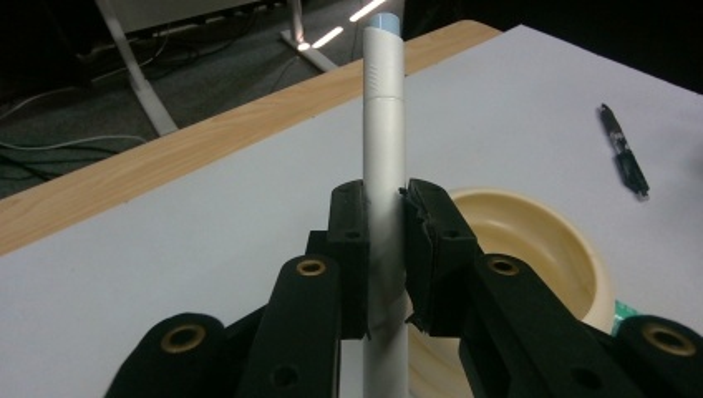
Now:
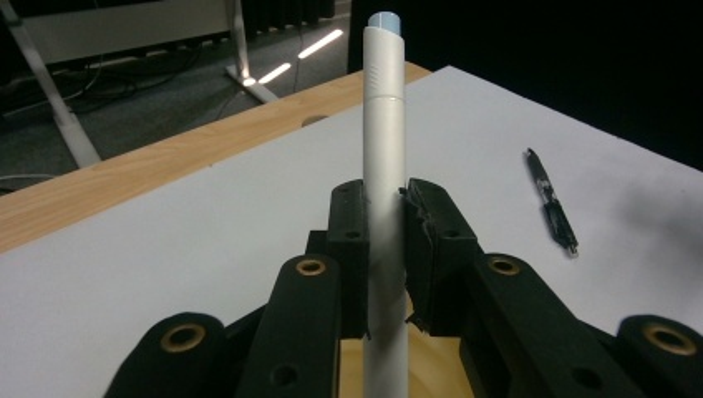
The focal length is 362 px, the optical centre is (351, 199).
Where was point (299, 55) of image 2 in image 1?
[350, 18]
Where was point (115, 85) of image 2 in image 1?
[179, 52]
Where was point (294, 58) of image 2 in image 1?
[346, 22]
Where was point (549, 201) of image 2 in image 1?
[622, 151]
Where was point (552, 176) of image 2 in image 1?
[626, 129]
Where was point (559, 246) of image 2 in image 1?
[630, 191]
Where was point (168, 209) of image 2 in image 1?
[285, 152]
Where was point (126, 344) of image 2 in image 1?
[275, 248]
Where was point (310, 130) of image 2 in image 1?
hidden
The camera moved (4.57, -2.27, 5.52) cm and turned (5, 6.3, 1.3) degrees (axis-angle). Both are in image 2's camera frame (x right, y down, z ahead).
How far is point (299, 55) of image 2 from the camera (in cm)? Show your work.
Match in image 1: (350, 18)
Lens distortion: small
With the camera's turn undone = (350, 18) rotated by (-5, -6.3, -1.3) degrees = (307, 55)
Disparity in x = 307 − 299 = 8 px, too small to triangulate
Depth ≈ 204.2 cm
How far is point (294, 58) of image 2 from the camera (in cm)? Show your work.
Match in image 1: (346, 22)
Lens distortion: small
With the camera's turn undone = (346, 22) rotated by (-5, -6.3, -1.3) degrees = (303, 59)
Disparity in x = 303 − 294 = 9 px, too small to triangulate
Depth ≈ 200.0 cm
